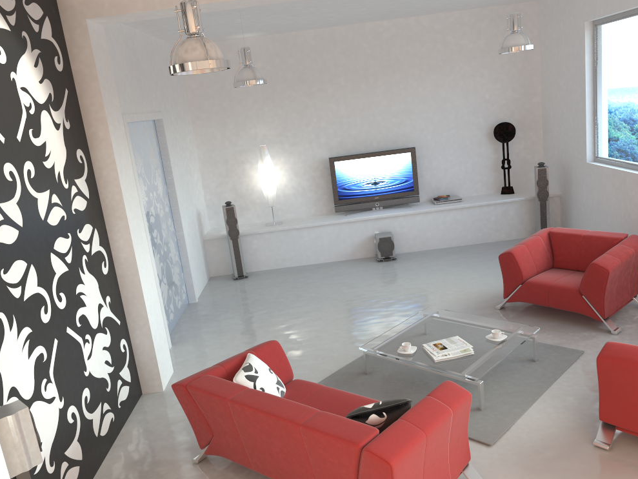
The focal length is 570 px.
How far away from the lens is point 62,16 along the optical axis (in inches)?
181

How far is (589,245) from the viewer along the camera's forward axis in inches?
235

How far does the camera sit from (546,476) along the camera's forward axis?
358 centimetres

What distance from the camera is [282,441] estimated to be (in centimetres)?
332

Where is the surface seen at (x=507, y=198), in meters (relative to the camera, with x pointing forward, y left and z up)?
(8.76, -2.89, 0.63)

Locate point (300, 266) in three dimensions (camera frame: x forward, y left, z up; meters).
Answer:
(8.88, 0.29, -0.43)

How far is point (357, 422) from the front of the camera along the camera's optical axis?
3106 mm

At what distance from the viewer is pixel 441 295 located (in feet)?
22.6

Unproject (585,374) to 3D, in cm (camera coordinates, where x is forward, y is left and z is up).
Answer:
(471, -220, -111)

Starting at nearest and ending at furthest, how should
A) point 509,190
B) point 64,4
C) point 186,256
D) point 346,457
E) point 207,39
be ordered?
point 346,457
point 207,39
point 64,4
point 186,256
point 509,190

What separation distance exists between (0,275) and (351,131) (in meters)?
6.50

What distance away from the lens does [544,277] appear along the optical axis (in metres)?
5.92

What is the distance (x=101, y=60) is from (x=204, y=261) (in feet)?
14.1

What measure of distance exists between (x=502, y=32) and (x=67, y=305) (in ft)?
24.5

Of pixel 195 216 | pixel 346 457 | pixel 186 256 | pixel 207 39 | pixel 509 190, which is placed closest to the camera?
pixel 346 457

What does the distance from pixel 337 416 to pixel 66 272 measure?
2280 mm

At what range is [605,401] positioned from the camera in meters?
3.77

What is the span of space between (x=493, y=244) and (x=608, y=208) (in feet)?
6.07

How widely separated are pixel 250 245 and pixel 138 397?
3900 mm

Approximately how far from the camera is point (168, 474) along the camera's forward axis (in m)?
4.09

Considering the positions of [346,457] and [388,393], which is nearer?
[346,457]

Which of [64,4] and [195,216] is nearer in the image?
[64,4]

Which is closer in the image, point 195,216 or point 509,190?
point 195,216
